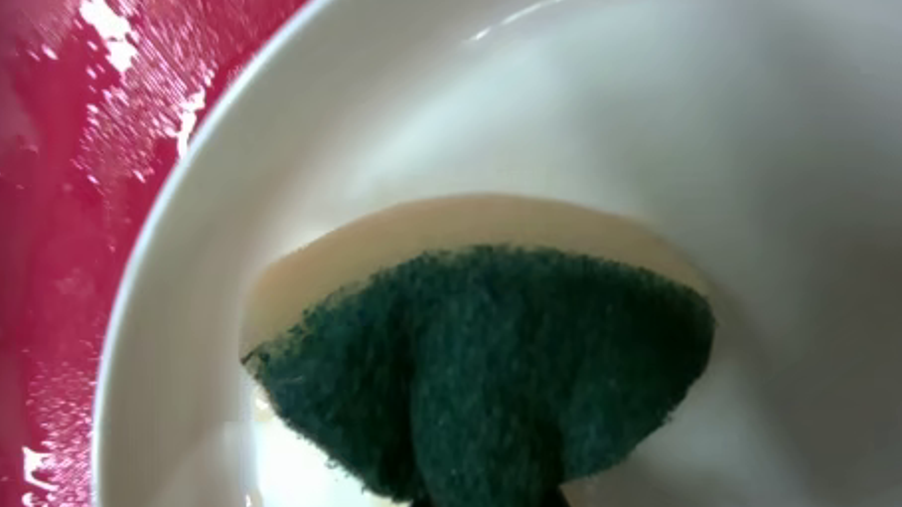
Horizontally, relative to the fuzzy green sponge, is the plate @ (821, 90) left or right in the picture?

right

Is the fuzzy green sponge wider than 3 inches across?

no

